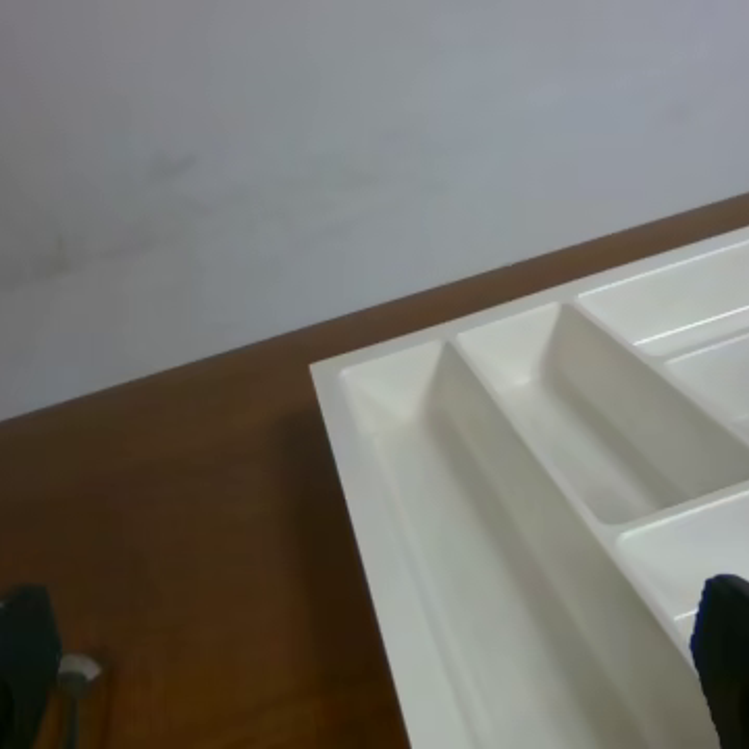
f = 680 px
### Which way must you shift to be aligned with the tray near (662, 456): left or right?
Right

### How much more must the gripper move forward for its fingers to be level with the tray? Use m.
0.225 m

